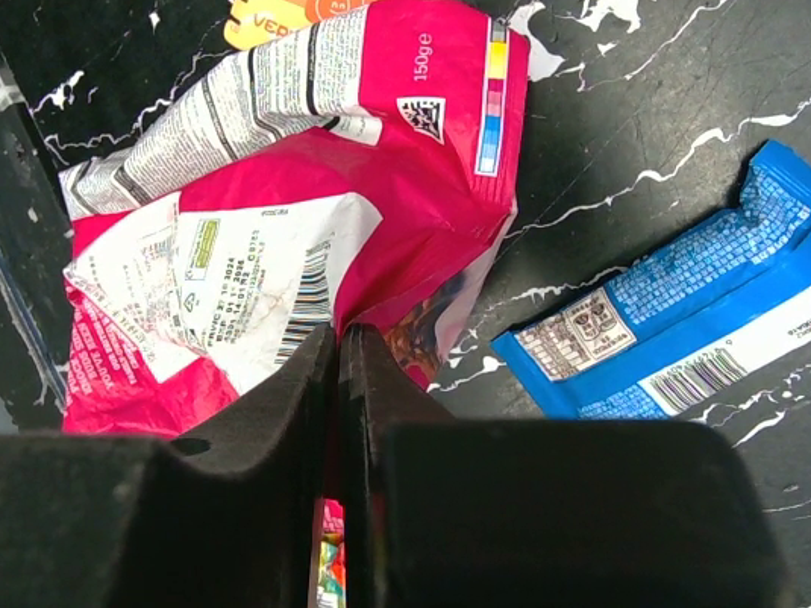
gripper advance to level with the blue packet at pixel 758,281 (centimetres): 3.2
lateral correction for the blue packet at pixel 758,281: right
